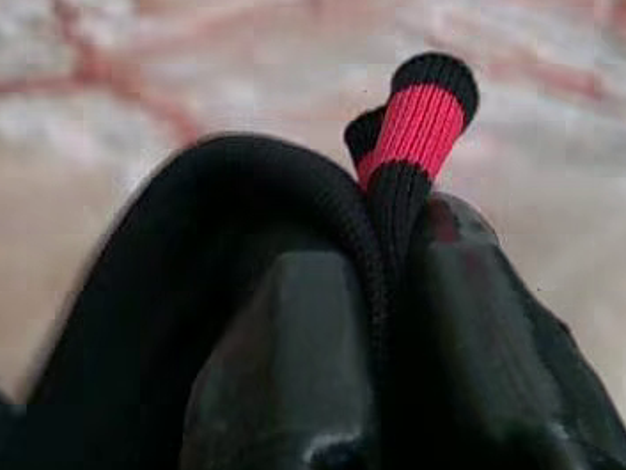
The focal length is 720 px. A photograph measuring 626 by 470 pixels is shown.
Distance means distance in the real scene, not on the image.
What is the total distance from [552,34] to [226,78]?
0.213 metres

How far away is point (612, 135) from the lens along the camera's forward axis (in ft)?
1.114

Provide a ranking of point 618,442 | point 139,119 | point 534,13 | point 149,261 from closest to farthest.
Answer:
1. point 618,442
2. point 149,261
3. point 139,119
4. point 534,13

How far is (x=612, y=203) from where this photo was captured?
288 millimetres

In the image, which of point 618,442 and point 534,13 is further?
point 534,13

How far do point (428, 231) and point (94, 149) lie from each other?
252 millimetres

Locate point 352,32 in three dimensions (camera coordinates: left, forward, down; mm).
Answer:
(-23, 447, -125)

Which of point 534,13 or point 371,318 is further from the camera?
point 534,13

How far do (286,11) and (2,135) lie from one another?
0.224 metres

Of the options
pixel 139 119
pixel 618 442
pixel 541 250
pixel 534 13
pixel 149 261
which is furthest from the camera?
pixel 534 13

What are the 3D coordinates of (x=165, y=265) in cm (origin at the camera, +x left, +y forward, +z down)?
(2.1, 9.9, 0.4)

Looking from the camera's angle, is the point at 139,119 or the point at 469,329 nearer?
the point at 469,329

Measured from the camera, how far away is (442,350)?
6.6cm

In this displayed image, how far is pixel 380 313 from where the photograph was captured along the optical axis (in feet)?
0.249

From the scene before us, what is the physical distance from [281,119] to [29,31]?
0.630ft

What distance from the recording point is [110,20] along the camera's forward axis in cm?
44.3

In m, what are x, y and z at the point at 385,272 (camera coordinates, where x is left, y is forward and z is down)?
(-0.008, 0.078, 0.004)

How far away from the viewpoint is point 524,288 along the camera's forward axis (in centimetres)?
7.4

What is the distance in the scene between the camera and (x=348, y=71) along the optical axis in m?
0.393

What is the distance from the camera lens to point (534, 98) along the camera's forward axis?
37.2cm

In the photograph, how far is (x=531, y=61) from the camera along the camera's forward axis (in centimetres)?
41.8

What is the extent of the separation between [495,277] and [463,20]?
1.427 ft
